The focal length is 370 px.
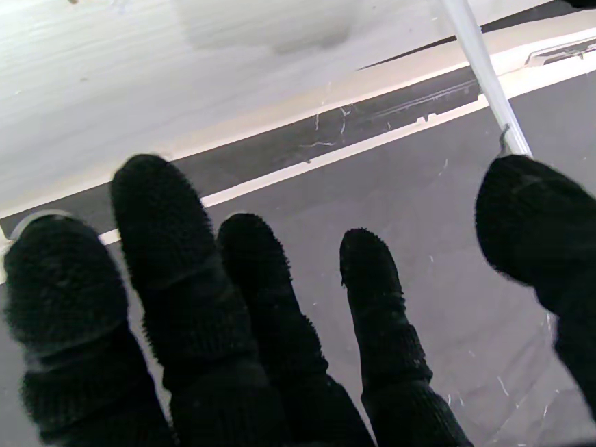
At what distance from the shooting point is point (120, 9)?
198 millimetres

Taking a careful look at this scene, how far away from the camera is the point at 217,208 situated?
43.3 centimetres

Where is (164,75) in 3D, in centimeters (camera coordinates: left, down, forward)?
(9.2, -10.3, 27.4)

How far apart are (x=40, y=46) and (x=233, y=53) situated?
12.1 cm

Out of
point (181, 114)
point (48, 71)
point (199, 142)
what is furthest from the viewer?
point (199, 142)

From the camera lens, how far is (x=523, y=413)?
449mm

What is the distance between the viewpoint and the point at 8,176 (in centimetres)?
32.7

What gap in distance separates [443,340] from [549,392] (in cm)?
17.2

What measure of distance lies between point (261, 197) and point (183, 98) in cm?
15.0

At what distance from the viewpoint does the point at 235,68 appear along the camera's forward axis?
1.002ft

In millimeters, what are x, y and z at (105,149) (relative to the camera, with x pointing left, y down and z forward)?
(169, -65, 353)

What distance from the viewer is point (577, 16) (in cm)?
53.1

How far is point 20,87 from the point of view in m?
0.23

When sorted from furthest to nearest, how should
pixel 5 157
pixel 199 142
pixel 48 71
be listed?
pixel 199 142
pixel 5 157
pixel 48 71

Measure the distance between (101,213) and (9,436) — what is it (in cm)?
23.5

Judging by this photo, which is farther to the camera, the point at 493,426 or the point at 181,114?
the point at 493,426

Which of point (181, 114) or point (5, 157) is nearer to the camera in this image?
point (5, 157)

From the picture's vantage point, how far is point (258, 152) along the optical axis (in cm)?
44.0

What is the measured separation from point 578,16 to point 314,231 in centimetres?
53.5

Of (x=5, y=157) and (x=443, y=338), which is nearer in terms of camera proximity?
(x=5, y=157)

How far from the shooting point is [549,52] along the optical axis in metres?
0.52

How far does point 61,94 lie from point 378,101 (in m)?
0.34

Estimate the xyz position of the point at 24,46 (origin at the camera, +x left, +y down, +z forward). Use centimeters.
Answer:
(13.2, -8.6, 19.8)
